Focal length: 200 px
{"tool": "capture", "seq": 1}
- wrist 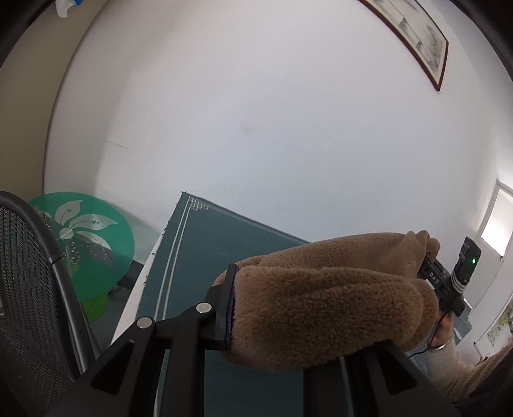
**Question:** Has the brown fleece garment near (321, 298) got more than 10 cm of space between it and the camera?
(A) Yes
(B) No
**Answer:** (B) No

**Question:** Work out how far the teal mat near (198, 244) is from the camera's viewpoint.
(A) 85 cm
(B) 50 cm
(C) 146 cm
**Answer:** (B) 50 cm

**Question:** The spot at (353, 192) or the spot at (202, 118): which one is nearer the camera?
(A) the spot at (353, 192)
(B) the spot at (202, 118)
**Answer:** (B) the spot at (202, 118)

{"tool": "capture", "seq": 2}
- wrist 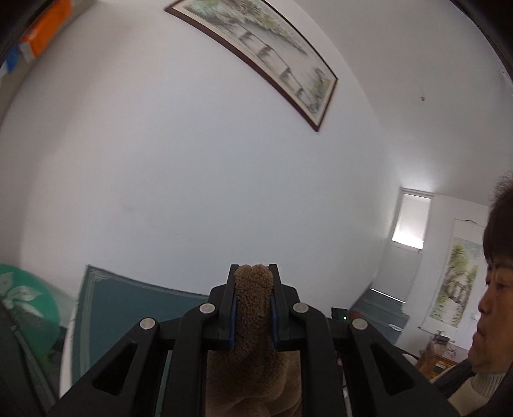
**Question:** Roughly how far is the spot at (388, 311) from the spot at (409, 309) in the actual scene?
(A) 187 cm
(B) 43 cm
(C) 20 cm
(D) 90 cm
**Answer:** (B) 43 cm

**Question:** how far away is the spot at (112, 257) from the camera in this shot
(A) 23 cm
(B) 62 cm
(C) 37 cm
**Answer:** (B) 62 cm

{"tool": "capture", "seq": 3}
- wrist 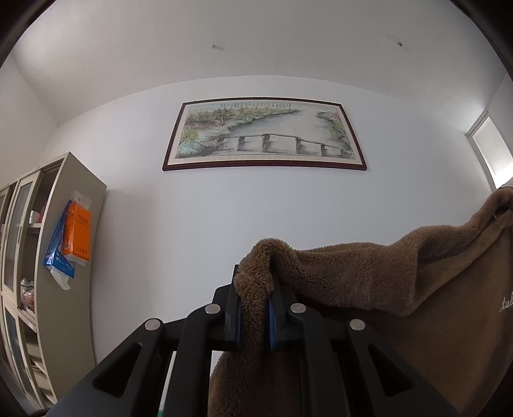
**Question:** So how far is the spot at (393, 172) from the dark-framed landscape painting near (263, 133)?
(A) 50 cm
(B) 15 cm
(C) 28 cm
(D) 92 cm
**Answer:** (D) 92 cm

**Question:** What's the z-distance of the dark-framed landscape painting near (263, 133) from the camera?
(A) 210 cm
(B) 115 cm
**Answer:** (B) 115 cm

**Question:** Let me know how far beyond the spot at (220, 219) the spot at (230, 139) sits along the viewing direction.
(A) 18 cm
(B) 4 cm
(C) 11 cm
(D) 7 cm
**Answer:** (A) 18 cm

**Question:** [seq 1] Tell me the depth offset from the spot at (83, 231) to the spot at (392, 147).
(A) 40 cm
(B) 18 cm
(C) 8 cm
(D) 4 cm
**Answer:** (B) 18 cm

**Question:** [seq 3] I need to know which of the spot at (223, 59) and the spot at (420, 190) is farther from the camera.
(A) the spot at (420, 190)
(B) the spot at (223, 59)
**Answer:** (B) the spot at (223, 59)

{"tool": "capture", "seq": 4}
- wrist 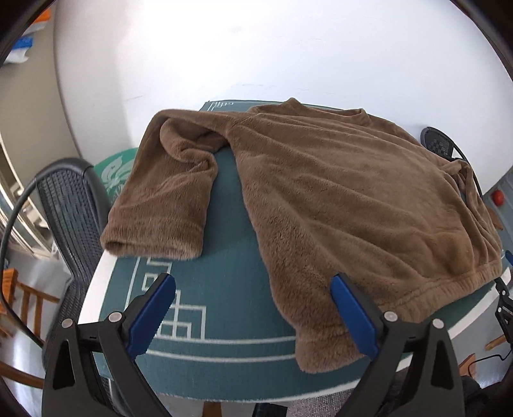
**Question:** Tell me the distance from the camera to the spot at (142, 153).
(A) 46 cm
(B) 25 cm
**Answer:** (B) 25 cm

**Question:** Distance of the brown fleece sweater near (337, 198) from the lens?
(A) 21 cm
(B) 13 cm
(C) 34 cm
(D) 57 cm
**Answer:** (A) 21 cm

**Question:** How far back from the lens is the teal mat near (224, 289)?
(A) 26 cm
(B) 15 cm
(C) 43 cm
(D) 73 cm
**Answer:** (B) 15 cm

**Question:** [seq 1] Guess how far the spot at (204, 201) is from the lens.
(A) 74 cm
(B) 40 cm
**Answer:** (A) 74 cm

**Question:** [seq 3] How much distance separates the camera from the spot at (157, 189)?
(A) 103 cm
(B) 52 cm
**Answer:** (A) 103 cm

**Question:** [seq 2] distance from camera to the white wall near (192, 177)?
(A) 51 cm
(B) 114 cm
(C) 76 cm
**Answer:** (C) 76 cm

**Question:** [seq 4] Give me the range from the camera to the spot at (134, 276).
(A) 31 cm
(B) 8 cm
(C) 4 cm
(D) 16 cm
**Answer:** (D) 16 cm

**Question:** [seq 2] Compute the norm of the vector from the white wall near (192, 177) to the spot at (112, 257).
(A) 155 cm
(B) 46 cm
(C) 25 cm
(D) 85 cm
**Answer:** (B) 46 cm

